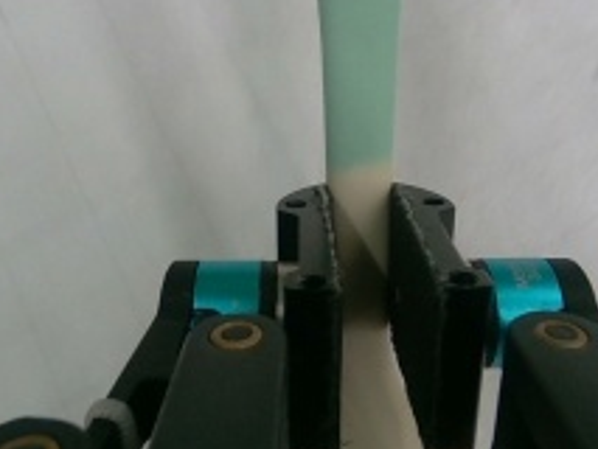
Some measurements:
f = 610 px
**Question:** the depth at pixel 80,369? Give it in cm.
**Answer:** 13.7

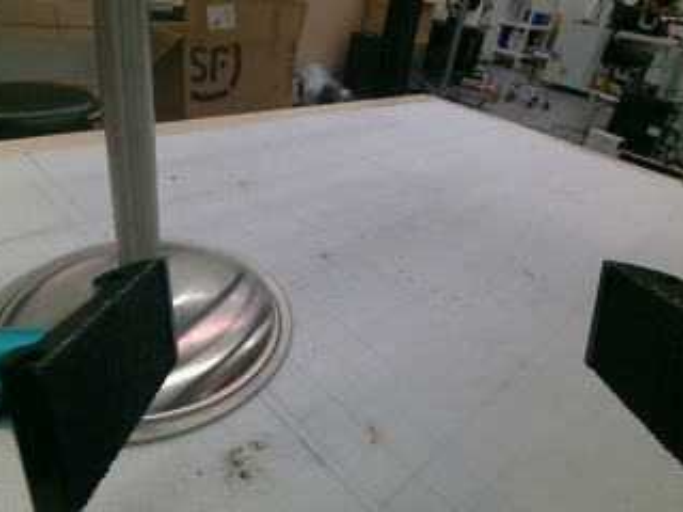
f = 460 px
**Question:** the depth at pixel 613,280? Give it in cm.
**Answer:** 8.2

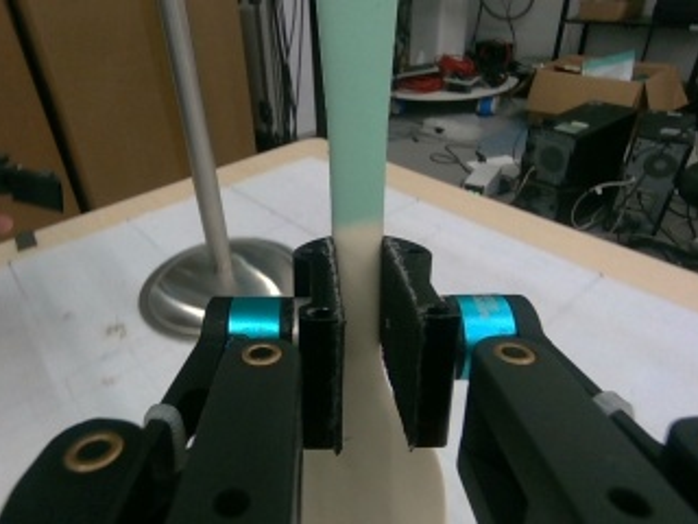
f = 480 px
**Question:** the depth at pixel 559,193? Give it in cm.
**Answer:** 162.7

